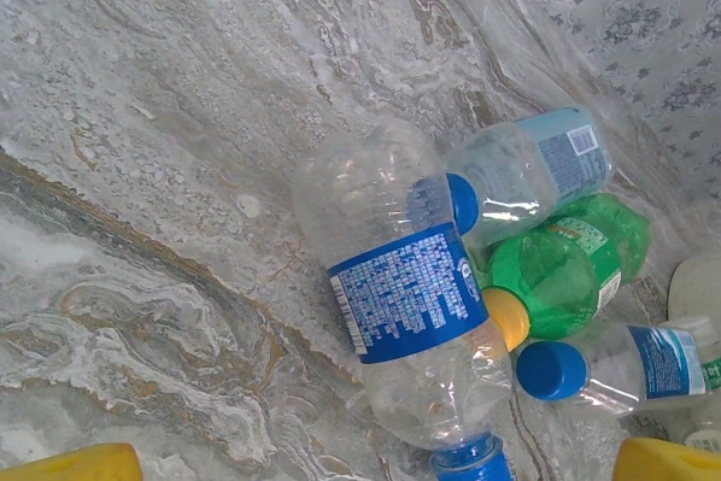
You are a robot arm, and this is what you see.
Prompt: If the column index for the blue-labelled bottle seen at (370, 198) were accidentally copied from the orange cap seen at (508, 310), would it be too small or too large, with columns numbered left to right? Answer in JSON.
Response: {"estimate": "too large"}

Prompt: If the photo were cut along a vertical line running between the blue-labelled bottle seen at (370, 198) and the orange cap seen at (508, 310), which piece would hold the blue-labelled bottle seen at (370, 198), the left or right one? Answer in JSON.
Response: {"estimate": "left"}

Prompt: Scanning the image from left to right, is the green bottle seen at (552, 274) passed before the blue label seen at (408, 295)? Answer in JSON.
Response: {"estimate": "no"}

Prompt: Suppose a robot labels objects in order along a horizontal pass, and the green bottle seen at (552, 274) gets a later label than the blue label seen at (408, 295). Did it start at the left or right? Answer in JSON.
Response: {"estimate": "left"}

